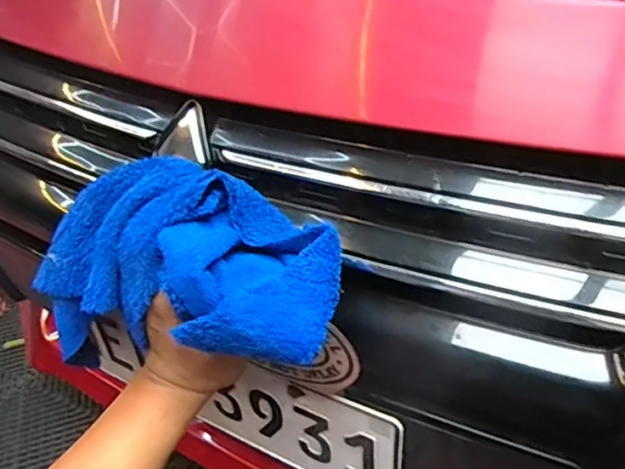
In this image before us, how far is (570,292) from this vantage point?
362 mm

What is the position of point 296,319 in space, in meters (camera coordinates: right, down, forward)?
(-0.009, 0.050, 0.345)

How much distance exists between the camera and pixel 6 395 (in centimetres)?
121.4

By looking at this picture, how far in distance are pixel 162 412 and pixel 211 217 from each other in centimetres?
14.8

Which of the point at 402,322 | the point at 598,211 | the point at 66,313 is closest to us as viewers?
the point at 598,211

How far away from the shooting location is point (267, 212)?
1.302 feet

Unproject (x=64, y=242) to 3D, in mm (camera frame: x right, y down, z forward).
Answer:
(-196, 6, 475)

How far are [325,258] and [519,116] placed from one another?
0.490 ft

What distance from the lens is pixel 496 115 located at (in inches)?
14.69

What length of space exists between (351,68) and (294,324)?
0.20m

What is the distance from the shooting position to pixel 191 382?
42.0 centimetres

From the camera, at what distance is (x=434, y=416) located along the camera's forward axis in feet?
1.37

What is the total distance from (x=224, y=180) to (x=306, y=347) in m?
0.11

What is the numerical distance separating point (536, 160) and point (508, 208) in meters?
0.03

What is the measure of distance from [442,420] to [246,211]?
201 millimetres

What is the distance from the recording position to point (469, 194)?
0.36 meters

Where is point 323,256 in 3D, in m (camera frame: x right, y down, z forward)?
(0.007, 0.013, 0.359)

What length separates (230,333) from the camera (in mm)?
344

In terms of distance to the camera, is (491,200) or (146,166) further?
(146,166)

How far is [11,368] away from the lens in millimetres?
1247

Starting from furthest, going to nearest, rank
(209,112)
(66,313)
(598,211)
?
(66,313) → (209,112) → (598,211)

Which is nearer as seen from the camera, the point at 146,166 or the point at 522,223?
the point at 522,223

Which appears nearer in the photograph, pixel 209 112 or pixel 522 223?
pixel 522 223
